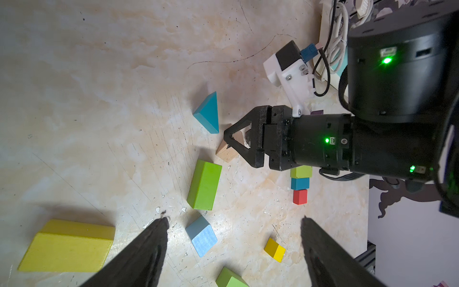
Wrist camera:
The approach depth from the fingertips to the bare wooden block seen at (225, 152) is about 16.6 centimetres.
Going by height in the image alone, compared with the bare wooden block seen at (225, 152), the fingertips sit lower.
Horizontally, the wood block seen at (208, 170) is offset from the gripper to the left.
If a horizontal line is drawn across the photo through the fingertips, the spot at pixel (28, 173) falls above it.
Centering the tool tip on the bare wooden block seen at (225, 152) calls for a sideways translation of 0.9 centimetres left.
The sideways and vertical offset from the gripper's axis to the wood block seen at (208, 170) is 3.1 centimetres left and 5.0 centimetres down.
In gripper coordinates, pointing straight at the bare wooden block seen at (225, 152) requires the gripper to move down.
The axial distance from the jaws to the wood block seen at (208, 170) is 11.6 centimetres.
